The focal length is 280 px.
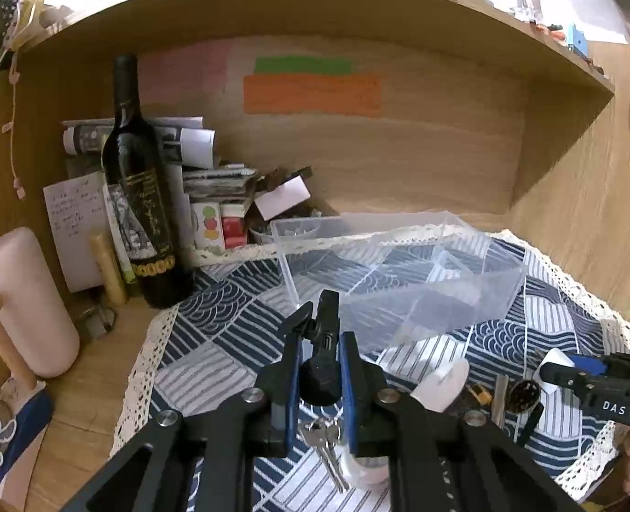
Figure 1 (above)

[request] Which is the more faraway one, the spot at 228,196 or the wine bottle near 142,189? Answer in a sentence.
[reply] Checking the spot at 228,196 against the wine bottle near 142,189, the farther from the camera turns out to be the spot at 228,196.
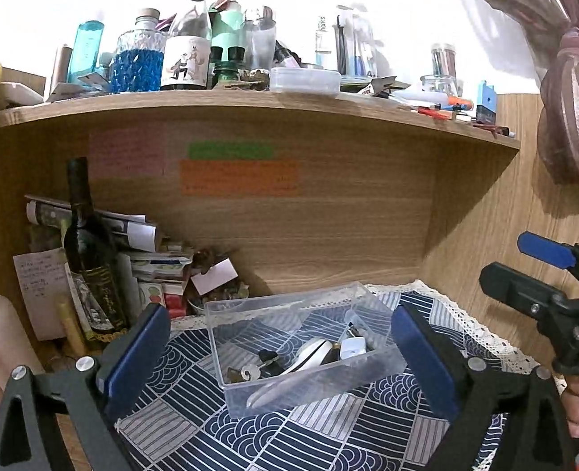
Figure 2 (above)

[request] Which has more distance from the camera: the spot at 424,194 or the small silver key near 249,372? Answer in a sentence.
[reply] Given the small silver key near 249,372 and the spot at 424,194, the farther one from the lens is the spot at 424,194.
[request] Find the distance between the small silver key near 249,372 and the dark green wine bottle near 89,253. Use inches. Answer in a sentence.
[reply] The straight-line distance between the small silver key near 249,372 and the dark green wine bottle near 89,253 is 10.0 inches.
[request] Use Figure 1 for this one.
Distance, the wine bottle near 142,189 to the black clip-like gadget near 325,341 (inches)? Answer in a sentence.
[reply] As the crow flies, the wine bottle near 142,189 to the black clip-like gadget near 325,341 is 9.3 inches.
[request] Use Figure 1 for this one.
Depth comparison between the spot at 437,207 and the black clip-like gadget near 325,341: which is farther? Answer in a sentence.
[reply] For the spot at 437,207 versus the black clip-like gadget near 325,341, the deeper object is the spot at 437,207.
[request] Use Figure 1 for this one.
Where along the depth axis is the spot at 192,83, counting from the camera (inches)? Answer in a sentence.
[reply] From the lens, the spot at 192,83 is about 13.5 inches away.
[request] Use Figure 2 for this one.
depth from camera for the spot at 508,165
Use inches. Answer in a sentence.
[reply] The z-distance from the camera to the spot at 508,165 is 13.5 inches.
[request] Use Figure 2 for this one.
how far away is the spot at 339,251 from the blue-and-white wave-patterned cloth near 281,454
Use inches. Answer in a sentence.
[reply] The actual distance between the blue-and-white wave-patterned cloth near 281,454 and the spot at 339,251 is close to 15.7 inches.
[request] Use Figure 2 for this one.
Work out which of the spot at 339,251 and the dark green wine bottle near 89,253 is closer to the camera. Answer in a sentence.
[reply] Of the dark green wine bottle near 89,253 and the spot at 339,251, the one nearer the lens is the dark green wine bottle near 89,253.
